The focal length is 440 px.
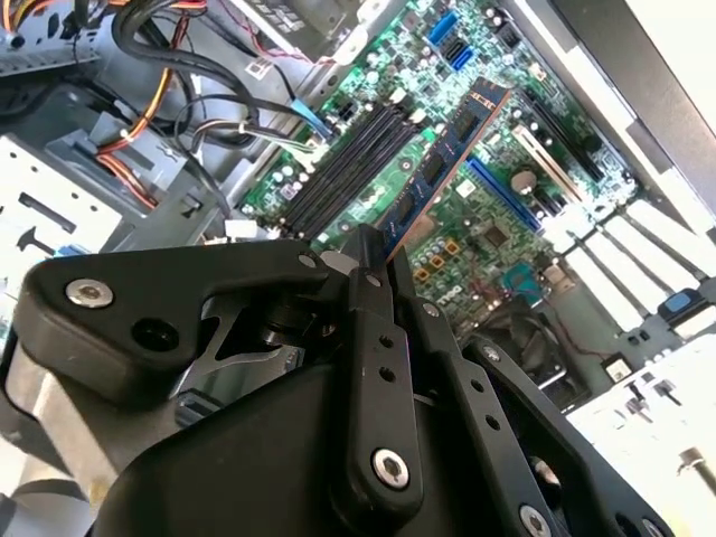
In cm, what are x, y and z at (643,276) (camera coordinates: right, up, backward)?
(21.0, -0.7, -32.1)

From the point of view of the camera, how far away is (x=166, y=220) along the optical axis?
30.5cm

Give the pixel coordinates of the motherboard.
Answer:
(493,224)

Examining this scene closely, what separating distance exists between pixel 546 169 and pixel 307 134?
0.189m

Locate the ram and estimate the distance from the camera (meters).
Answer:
[448,158], 0.138 meters

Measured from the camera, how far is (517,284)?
40.6 centimetres

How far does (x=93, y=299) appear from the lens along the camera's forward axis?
0.228 ft

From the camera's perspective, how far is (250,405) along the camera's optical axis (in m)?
0.071

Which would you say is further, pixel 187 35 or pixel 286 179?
pixel 286 179

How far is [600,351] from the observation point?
305 mm

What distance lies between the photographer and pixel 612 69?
18.0cm

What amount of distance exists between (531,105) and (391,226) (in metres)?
0.239

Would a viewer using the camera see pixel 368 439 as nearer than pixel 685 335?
Yes

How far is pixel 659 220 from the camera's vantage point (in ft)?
1.117

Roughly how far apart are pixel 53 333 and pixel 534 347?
1.013 feet

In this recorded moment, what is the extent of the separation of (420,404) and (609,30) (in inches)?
6.71

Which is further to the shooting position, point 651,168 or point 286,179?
point 286,179

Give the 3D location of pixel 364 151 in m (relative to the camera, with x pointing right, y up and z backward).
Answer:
(0.006, 0.091, -0.347)

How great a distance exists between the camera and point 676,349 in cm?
26.4
